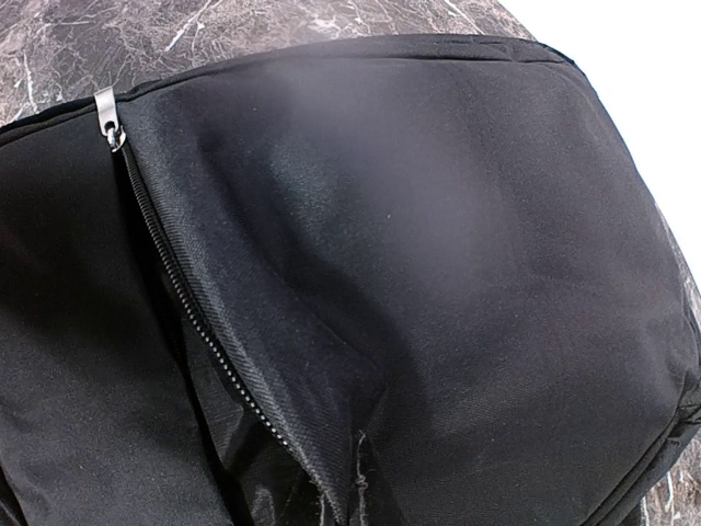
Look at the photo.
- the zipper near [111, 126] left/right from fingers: 8.9 cm to the left
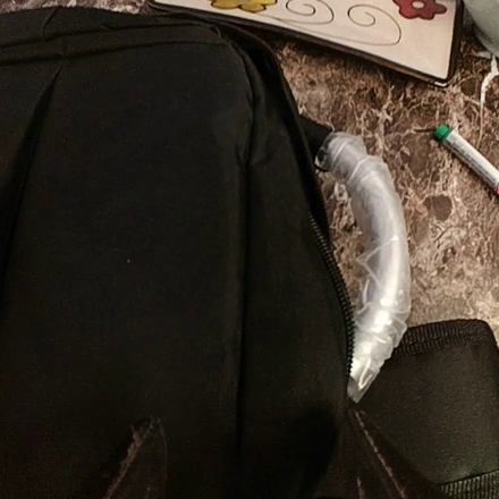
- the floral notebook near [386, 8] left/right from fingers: 9.7 cm to the right
